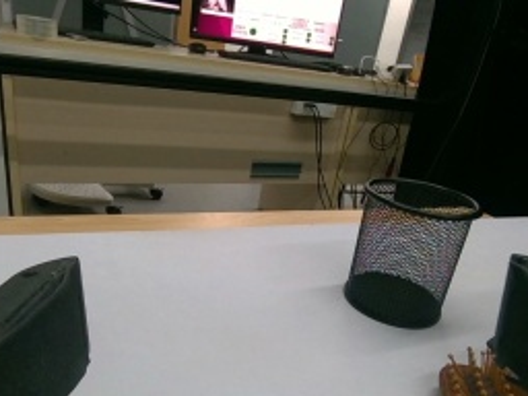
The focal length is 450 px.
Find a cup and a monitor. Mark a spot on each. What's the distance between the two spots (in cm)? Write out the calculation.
Cup: pixel (419, 215), depth ≈ 31.9 cm
Monitor: pixel (291, 25), depth ≈ 174.4 cm
Difference in the image plane ≈ 84.7 cm
Depth difference = 174.4 - 31.9 = 142.5 cm
Straight-line distance = sqrt(difference in the image plane^2 + depth difference^2) = sqrt(84.7^2 + 142.5^2) = 165.8 cm
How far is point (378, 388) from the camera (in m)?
0.283
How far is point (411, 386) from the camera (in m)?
0.290
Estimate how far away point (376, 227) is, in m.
0.346
